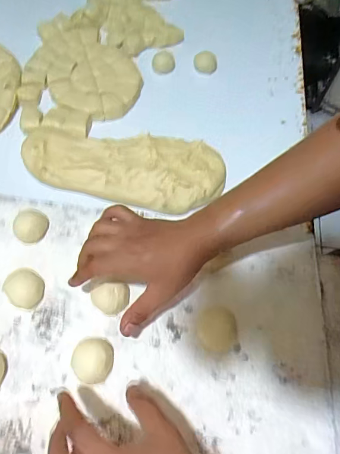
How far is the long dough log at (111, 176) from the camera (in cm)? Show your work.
Opposite edges: (21, 156), (225, 181)
Real size ≈ 36.1 cm
Apparent size = √((225 - 21)² + (181 - 156)²) = 206 px
Focal length ≈ 380 px
Distance from the camera = focal length · real size / apparent size = 380 · 36.1 / 206 = 66.6 cm
